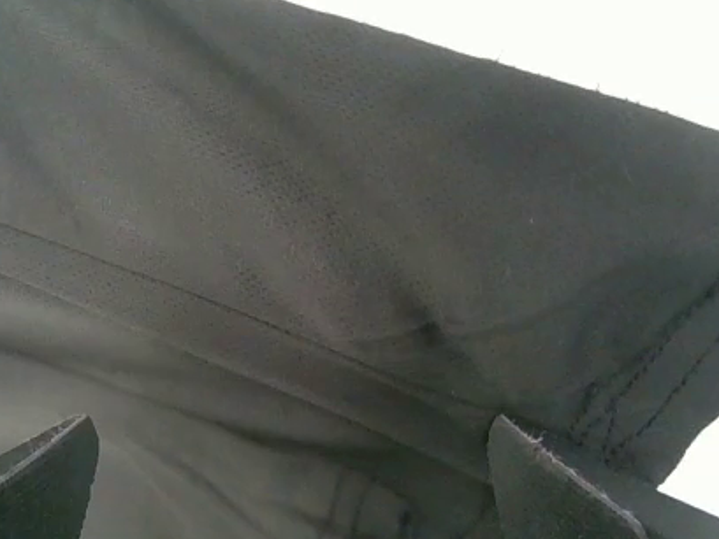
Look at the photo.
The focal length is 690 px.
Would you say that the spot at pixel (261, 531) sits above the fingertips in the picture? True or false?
false

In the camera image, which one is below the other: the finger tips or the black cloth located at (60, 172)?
the finger tips

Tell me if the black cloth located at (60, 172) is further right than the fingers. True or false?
false

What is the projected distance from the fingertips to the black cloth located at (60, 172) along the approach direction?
0.059 metres

